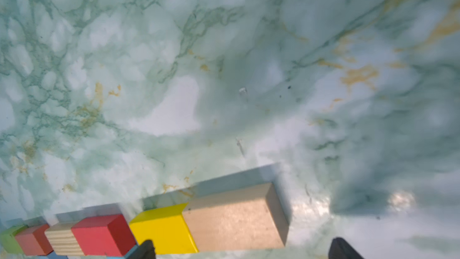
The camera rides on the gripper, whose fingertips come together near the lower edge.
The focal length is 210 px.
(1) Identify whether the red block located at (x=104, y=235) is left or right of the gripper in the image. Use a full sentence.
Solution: The red block located at (x=104, y=235) lies to the gripper's left.
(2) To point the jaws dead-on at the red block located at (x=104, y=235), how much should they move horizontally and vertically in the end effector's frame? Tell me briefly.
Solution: Move 11.0 centimetres to the left and 5.9 centimetres down.
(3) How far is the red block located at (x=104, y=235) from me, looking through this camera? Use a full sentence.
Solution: The distance from the camera to the red block located at (x=104, y=235) is 17.1 centimetres.
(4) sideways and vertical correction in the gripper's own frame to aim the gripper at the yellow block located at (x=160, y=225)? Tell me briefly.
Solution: You'd move 5.2 centimetres to the left and 2.6 centimetres down.
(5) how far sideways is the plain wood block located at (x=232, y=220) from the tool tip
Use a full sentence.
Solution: Taken left-right from the claw, the plain wood block located at (x=232, y=220) is located 0.3 centimetres to the left.
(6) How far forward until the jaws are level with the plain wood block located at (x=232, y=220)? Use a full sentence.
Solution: The fingertips would draw level with the plain wood block located at (x=232, y=220) after a forward move of 2.0 centimetres.
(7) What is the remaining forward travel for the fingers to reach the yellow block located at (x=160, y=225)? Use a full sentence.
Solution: Projected onto the approach axis, the distance from the fingertips to the yellow block located at (x=160, y=225) comes to 3.6 centimetres.
